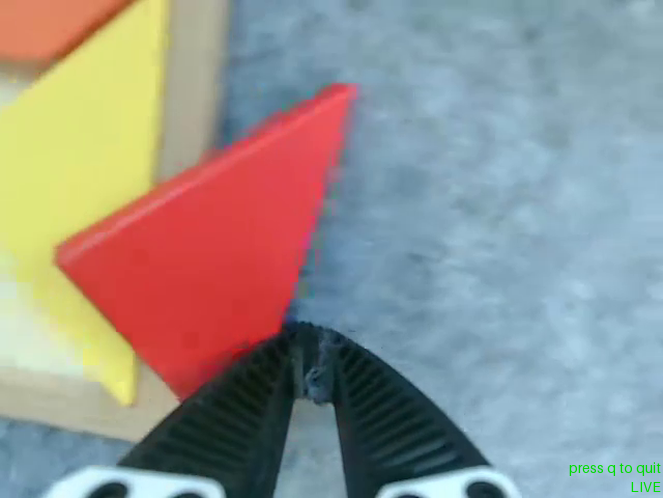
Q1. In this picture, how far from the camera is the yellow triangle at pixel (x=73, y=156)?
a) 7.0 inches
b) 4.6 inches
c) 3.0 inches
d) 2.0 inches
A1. b

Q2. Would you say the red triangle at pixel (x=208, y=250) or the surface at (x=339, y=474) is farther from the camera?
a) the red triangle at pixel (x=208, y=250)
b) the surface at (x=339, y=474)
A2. b

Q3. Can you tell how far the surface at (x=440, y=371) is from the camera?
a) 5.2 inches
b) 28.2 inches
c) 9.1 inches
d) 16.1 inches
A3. a

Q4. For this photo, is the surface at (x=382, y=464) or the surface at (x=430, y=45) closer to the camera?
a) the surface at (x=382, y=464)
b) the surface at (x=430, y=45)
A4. a

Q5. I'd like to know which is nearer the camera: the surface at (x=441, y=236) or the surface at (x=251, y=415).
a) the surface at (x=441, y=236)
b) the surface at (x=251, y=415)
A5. b

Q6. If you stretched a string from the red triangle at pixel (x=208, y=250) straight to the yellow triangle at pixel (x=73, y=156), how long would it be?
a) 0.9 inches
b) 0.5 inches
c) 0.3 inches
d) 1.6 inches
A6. d

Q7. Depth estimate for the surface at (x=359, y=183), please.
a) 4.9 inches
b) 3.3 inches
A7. a

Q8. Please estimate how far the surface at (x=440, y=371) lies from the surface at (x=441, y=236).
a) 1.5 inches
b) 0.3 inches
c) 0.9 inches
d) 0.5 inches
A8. a

